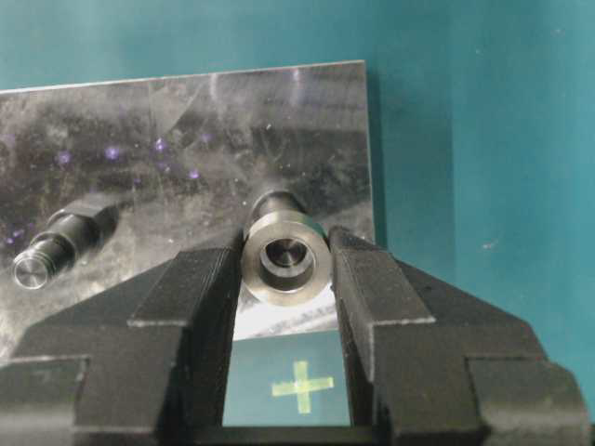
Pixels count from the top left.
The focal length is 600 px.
Input: Which has more distance from the camera: the washer at (284, 258) or the spot at pixel (162, 93)? Answer in JSON.
Output: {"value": "spot at pixel (162, 93)"}
Input: What's the z-distance of the spot at pixel (467, 50) from the camera, in cm? Answer in JSON.
Output: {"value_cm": 23.5}
Input: What's the distance to the spot at pixel (407, 88) from the camera position, in cm? Answer in JSON.
Output: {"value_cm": 23.6}
Input: In three-dimensional space, how far apart are the washer at (284, 258) and the spot at pixel (162, 93), in cm? Answer in JSON.
Output: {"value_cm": 8.2}
Input: Need depth of the spot at pixel (326, 336) from the camera. In cm, please. Answer in JSON.
Output: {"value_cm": 25.9}
Input: The spot at pixel (19, 182) is how far from the camera, in cm? Answer in JSON.
Output: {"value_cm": 21.0}
Input: Estimate, in the real 3D scene, the distance from the spot at pixel (244, 199) to the spot at pixel (467, 50). In cm, please. Answer in JSON.
Output: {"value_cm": 10.5}
